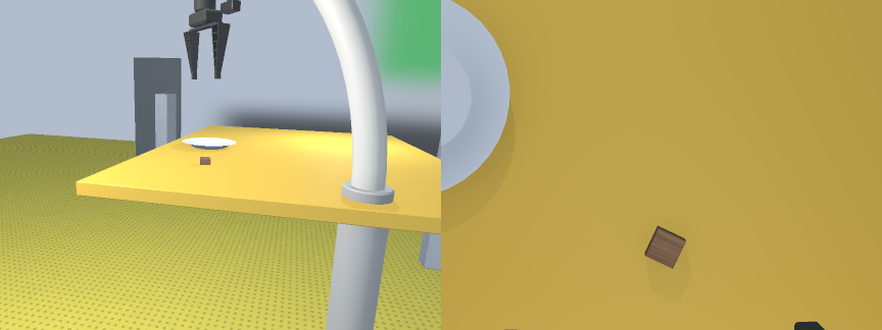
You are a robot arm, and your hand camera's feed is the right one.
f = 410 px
Q1. please estimate depth for the point at (x=691, y=54)
A1. 0.369 meters

Q2. What's the distance from my viewpoint to the block at (x=665, y=246)?
A2. 0.351 meters

Q3. What is the true 3D distance from the block at (x=665, y=246) to the point at (x=734, y=109)?
A3. 0.135 meters

Q4. how far away is the point at (x=563, y=204) from the camera in this shot
A4. 0.364 meters

Q5. Work out how far the point at (x=621, y=322) is from the camera's viewpoint.
A5. 0.365 meters

Q6. What depth does the camera see the point at (x=734, y=109) at?
A6. 0.370 meters

